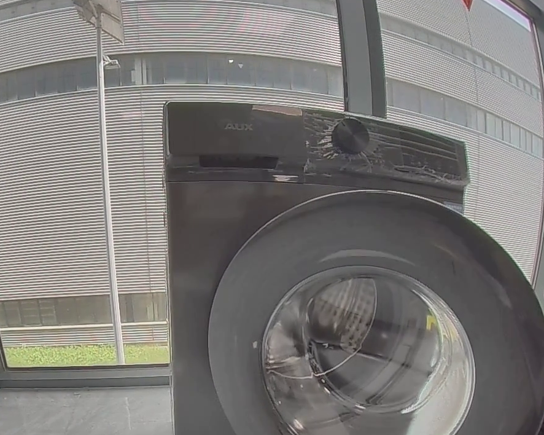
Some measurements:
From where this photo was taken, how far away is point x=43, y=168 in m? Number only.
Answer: 0.961
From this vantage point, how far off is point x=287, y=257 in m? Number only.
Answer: 0.486
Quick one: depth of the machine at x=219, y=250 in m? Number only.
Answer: 0.495
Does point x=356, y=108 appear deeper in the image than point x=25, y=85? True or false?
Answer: true
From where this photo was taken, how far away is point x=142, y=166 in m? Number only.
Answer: 1.074
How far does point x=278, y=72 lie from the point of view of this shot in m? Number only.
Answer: 1.219
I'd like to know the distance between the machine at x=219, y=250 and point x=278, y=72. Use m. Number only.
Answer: 0.940
